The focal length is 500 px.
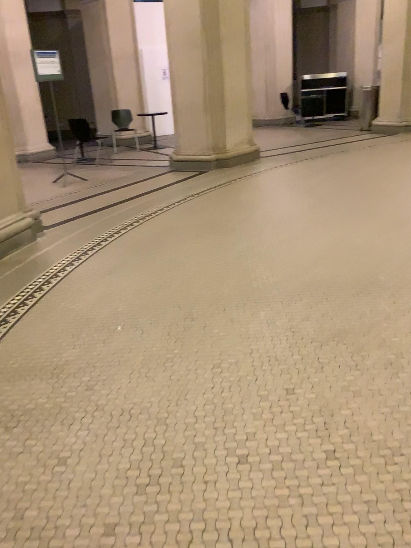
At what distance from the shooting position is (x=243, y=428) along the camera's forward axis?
198cm

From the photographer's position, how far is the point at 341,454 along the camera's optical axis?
5.94ft

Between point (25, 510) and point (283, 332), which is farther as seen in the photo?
point (283, 332)

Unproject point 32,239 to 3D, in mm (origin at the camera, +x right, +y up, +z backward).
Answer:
(-1607, 324, -4613)

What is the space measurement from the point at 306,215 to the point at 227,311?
7.01 ft

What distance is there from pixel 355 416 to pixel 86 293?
201 cm

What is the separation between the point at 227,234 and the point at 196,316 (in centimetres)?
158

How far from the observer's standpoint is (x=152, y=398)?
7.24ft

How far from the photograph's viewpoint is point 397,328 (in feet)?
8.69

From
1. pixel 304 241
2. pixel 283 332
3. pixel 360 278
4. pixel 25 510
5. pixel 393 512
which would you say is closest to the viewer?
pixel 393 512

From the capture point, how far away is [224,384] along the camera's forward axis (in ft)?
7.45

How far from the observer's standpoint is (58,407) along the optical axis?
2181 millimetres

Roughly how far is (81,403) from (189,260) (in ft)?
5.95

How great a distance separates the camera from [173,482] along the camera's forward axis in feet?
5.69

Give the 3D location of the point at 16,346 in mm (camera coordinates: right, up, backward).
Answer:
(-1034, -398, -2725)

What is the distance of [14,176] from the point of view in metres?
4.44

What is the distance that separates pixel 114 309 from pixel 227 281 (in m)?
0.79

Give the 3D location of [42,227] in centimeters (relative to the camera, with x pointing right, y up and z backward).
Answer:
(-163, 46, -495)

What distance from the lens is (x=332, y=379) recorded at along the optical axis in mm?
2252

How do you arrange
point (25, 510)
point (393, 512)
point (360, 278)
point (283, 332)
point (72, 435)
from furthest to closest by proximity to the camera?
point (360, 278) → point (283, 332) → point (72, 435) → point (25, 510) → point (393, 512)

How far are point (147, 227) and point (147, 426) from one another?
116 inches

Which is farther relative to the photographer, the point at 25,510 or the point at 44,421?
the point at 44,421

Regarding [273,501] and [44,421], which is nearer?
[273,501]
